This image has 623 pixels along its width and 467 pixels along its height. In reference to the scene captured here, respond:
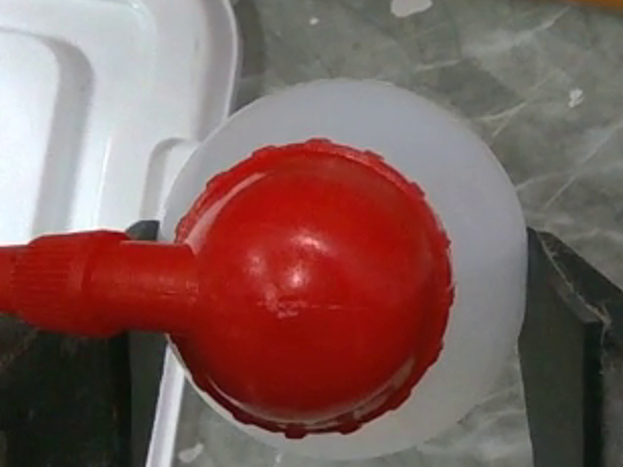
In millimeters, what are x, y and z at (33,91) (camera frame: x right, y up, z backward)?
(-70, 36, -226)

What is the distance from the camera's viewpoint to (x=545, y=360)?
0.404 feet

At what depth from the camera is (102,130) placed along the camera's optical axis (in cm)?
22.6

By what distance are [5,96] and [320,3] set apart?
85 mm

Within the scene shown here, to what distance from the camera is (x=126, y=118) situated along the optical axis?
0.740 ft

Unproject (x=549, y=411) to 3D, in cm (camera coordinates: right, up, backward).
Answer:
(3.3, -2.4, -12.2)

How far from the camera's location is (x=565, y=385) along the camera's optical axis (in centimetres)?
11.2

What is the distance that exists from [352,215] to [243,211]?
0.011 metres

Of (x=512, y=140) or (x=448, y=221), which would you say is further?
(x=512, y=140)

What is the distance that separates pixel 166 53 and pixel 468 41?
0.266 ft

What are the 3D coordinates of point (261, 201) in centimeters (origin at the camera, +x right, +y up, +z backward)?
(-0.5, 0.3, -9.1)

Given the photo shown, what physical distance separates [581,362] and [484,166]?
0.036 meters

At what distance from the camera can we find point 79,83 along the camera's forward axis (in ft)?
0.742

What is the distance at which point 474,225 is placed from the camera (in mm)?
123

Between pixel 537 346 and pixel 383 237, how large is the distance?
0.050m

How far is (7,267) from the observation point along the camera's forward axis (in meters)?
0.097

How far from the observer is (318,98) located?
0.131 meters

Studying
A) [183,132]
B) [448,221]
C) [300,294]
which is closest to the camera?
[300,294]

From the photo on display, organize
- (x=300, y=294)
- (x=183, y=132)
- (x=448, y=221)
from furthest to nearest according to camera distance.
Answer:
(x=183, y=132) → (x=448, y=221) → (x=300, y=294)

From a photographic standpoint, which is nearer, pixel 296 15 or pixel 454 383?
pixel 454 383

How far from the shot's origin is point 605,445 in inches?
3.72

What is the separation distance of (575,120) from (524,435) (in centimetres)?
8.6

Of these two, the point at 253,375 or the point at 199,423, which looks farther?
the point at 199,423
